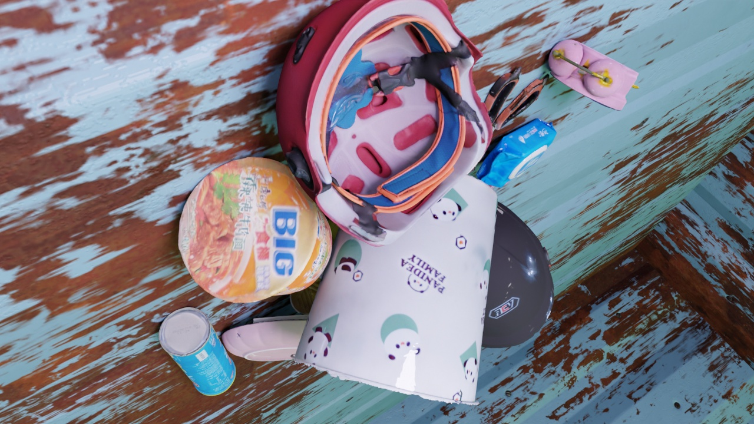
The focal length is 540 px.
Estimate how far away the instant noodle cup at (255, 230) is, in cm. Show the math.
Edge pixels: (178, 229), (331, 230)
Physical size ~ 16.8 cm
Size in the image = sqrt((331 - 178)**2 + (230 - 229)**2) = 153 px
Depth = focal length * physical size / size in the image = 540 * 16.8 / 153 = 59.3 cm
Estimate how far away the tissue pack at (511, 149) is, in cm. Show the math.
Edge pixels: (487, 184), (549, 122)
Physical size ~ 15.0 cm
Size in the image = sqrt((549 - 487)**2 + (184 - 122)**2) = 88 px
Depth = focal length * physical size / size in the image = 540 * 15.0 / 88 = 92.0 cm
